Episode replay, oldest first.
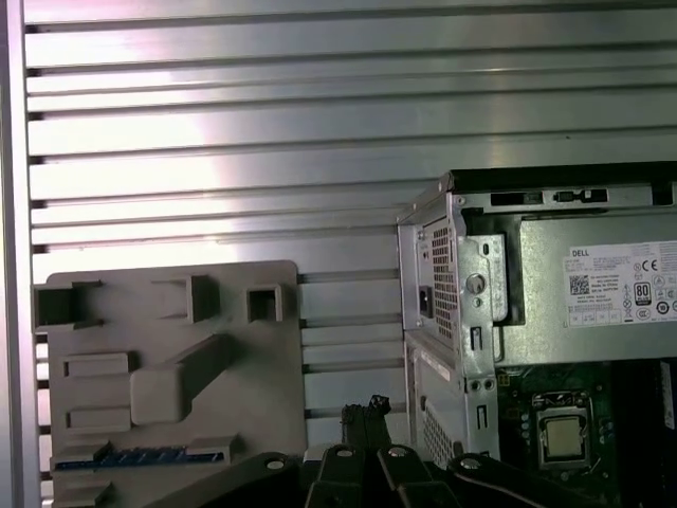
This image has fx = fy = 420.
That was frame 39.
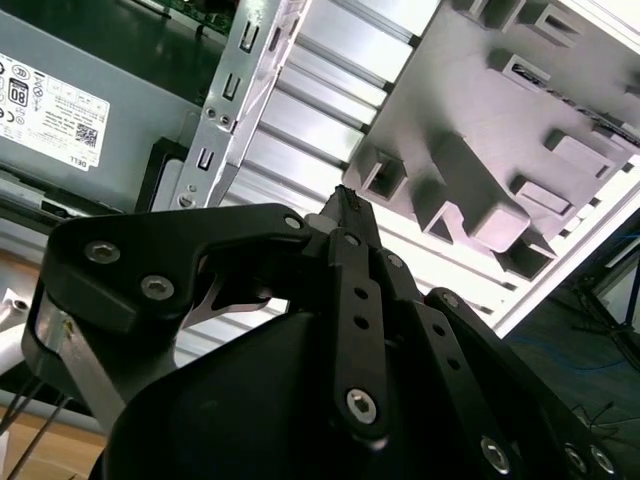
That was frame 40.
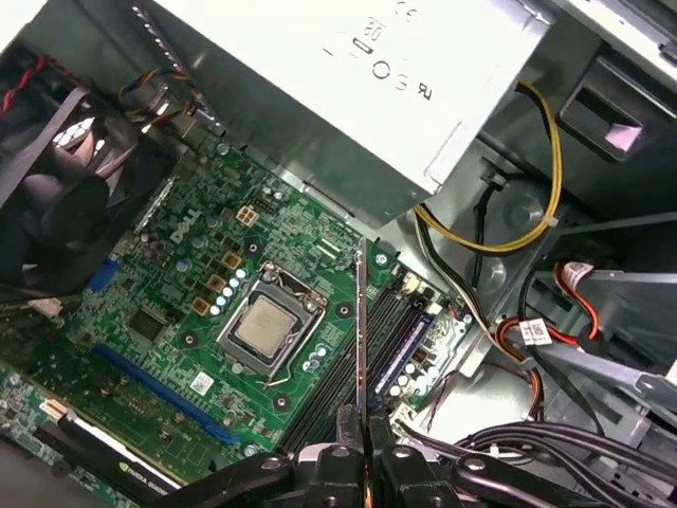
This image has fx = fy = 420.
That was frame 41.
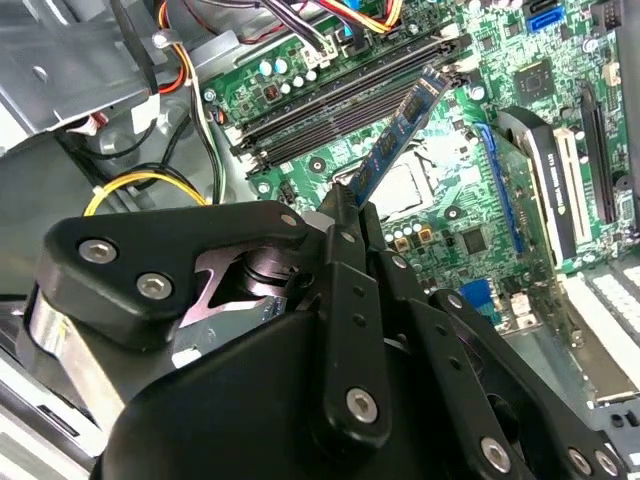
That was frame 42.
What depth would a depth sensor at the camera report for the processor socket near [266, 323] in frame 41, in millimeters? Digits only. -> 279
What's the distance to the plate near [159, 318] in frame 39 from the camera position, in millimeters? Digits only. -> 362
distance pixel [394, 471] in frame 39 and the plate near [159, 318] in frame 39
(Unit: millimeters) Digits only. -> 309
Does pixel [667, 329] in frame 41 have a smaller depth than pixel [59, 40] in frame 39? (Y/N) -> Y
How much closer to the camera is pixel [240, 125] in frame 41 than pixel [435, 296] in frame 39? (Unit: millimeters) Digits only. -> 58
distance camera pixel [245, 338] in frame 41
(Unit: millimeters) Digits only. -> 278
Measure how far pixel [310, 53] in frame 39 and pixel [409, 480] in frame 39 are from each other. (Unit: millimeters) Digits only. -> 371
